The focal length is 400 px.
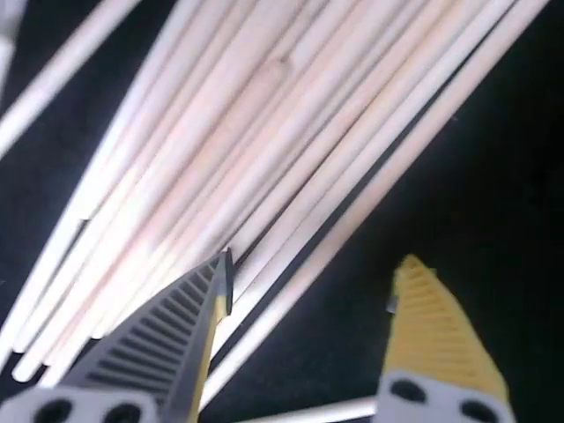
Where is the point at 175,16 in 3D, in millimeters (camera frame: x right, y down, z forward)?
(-30, -55, 112)

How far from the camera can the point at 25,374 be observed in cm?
15.3

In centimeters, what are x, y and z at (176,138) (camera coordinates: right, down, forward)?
(-3.2, -2.3, 12.2)

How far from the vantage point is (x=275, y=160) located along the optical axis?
119 mm

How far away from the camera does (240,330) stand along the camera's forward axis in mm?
137

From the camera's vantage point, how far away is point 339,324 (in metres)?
0.132

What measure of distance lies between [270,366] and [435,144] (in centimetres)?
9.1

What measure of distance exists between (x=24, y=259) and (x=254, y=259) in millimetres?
83

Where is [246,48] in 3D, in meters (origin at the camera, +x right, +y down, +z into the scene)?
(-0.010, -0.046, 0.112)

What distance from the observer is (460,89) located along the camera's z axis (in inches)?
4.25

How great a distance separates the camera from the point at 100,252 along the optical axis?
13.5 centimetres

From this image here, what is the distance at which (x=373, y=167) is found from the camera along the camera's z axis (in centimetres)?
11.7

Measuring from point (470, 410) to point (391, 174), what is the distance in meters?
0.065

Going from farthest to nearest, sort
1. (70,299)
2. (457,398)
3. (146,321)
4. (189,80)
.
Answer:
1. (70,299)
2. (189,80)
3. (146,321)
4. (457,398)

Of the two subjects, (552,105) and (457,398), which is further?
(552,105)

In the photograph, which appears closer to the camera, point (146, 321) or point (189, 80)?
point (146, 321)

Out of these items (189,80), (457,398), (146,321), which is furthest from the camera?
(189,80)

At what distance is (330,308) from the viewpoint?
0.131 metres

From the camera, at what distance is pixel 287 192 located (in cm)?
12.3

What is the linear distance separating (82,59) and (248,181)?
0.203 ft

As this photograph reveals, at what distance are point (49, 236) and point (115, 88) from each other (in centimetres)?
5.7

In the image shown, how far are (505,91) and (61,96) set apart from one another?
130 mm

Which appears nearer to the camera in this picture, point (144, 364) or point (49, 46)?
point (144, 364)
